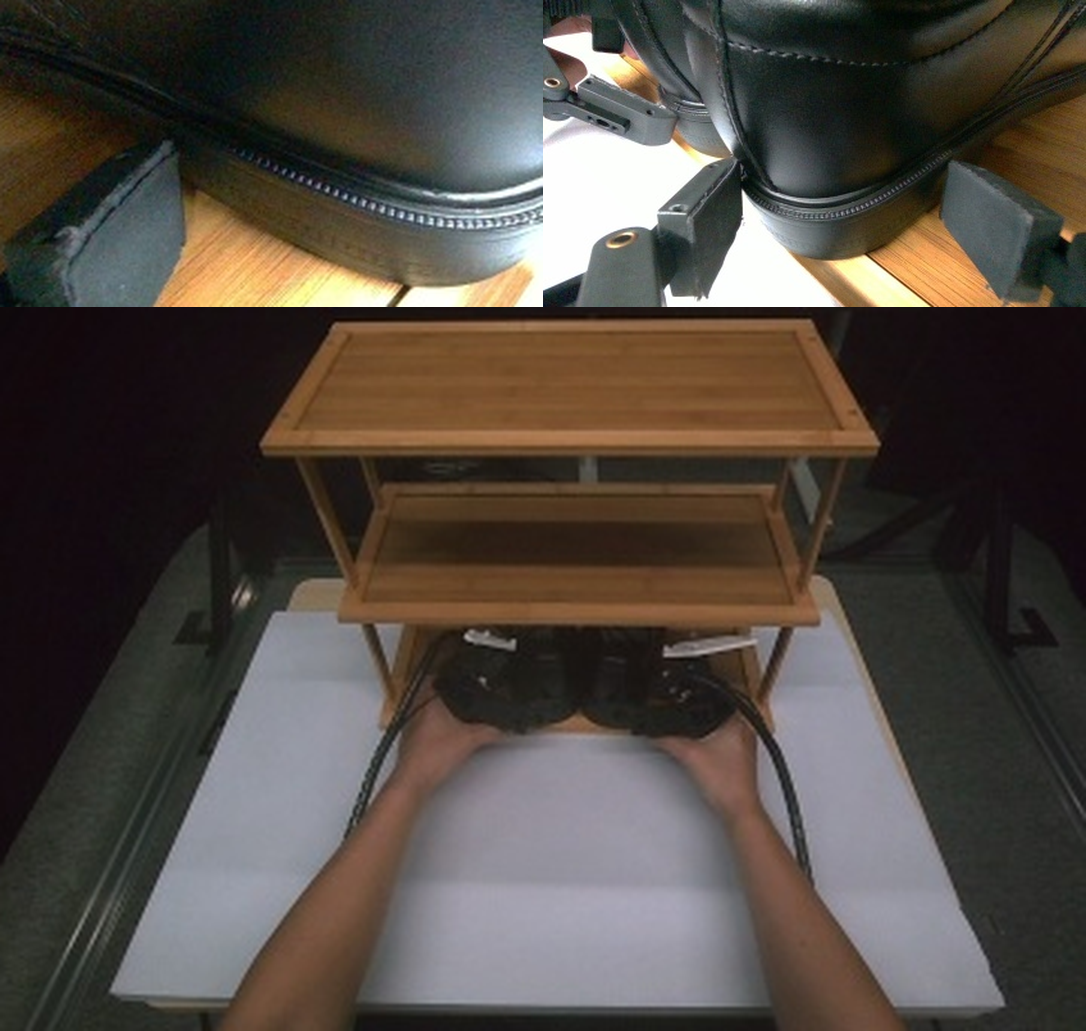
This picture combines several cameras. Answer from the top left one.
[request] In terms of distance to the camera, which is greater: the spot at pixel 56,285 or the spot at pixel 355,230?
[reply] The spot at pixel 355,230
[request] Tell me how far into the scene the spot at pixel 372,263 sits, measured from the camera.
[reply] 10.6 cm
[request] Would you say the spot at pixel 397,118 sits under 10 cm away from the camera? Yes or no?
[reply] Yes
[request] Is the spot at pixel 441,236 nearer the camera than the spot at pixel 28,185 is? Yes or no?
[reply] Yes
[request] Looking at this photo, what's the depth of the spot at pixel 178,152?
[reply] 9.4 cm
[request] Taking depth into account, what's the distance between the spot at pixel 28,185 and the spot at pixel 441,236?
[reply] 9.9 cm
